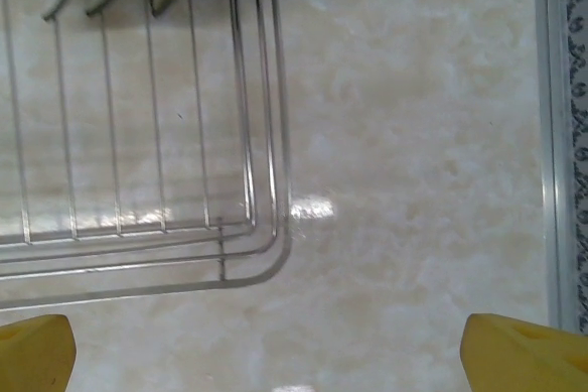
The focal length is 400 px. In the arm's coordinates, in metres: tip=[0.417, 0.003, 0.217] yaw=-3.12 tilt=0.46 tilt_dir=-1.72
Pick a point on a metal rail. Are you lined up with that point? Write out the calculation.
Metal rail: pixel (552, 139)
Where the gripper would land: (242, 232)
Error right in the image ≈ 0.257 m
Error up in the image ≈ 0.073 m
Image right, in the arm's axes = (cos(yaw), sin(yaw)) = (cos(-3.12), sin(-3.12)) = (-1.000, -0.022)
Image up, in the arm's axes = (-sin(yaw), cos(yaw)) = (0.022, -1.000)
Move = error right × image right + error up × image up = 0.257 × (-1.000, -0.022) + 0.073 × (0.022, -1.000) = (-0.255, -0.079) m
Goal = tip + move = (0.417, 0.003) + (-0.255, -0.079) = (0.162, -0.076) m
Length of the move = √((-0.255)² + (-0.079)²) = 0.267 m
Lined up (within 0.02 m)? 0.267 ≥ 0.02, so no
